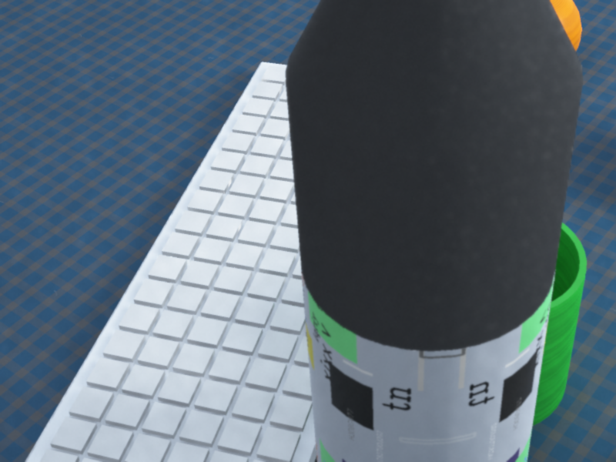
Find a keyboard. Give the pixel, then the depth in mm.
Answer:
(207, 319), 534 mm

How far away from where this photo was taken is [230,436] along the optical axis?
0.48 m

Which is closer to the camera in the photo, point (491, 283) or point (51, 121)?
point (491, 283)

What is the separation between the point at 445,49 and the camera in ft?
0.89

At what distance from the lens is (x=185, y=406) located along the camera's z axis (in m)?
0.50

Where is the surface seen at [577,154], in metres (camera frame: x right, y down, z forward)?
(0.167, -0.047, 0.642)

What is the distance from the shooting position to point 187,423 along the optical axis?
48.5 cm

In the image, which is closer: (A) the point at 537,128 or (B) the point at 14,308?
(A) the point at 537,128

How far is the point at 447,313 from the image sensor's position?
1.043ft

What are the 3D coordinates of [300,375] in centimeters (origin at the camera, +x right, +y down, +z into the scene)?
(-0.4, 7.0, 50.3)

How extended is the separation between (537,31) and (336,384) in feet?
0.48

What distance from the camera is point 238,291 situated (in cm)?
54.8

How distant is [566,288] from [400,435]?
16.1 cm

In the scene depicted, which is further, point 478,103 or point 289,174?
point 289,174

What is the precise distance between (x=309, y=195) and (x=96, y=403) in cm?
22.9

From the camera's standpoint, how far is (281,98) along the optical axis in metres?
0.67

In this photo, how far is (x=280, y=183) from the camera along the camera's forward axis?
611 mm

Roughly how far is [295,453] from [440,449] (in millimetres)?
123
